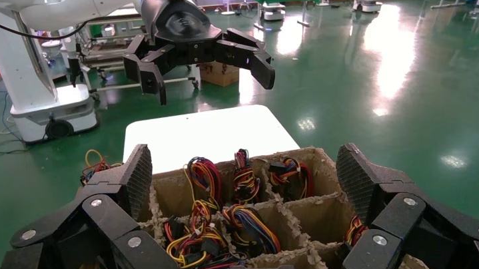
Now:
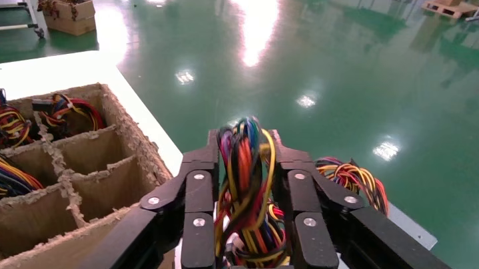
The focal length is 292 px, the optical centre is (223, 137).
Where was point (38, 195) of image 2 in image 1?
[288, 256]
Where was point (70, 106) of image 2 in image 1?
[298, 170]
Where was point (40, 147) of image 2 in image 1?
[274, 206]
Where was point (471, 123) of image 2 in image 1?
out of view
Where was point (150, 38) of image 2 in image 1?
[287, 89]
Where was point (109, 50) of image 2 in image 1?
[250, 100]
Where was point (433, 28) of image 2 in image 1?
out of view
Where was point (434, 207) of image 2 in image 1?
out of view
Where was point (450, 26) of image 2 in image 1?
out of view
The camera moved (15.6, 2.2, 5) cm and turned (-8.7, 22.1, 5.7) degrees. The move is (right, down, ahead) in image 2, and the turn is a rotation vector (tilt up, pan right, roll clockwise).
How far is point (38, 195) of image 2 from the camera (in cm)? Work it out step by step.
In image 1: (288, 256)
Lens distortion: small
Corrected for the turn = (288, 256) rotated by (8.7, -22.1, -5.7) degrees = (182, 204)
Shift in x = 182 − 38 = 144 px
Pixels from centre = 182 − 223 = -41 px
Depth = (focal length × move right − pixels from centre × move ahead) / shift = (292 × 15.6 − (-41) × 5) / 144 = (4555.2 − (-205)) / 144 = 4760.2 / 144 = 33.1 cm
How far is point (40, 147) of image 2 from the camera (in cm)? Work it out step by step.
In image 1: (274, 206)
Lens distortion: small
Corrected for the turn = (274, 206) rotated by (8.7, -22.1, -5.7) degrees = (164, 161)
Shift in x = 164 − 40 = 124 px
Pixels from centre = 164 − 223 = -59 px
Depth = (focal length × move right − pixels from centre × move ahead) / shift = (292 × 15.6 − (-59) × 5) / 124 = (4555.2 − (-295)) / 124 = 4850.2 / 124 = 39.1 cm
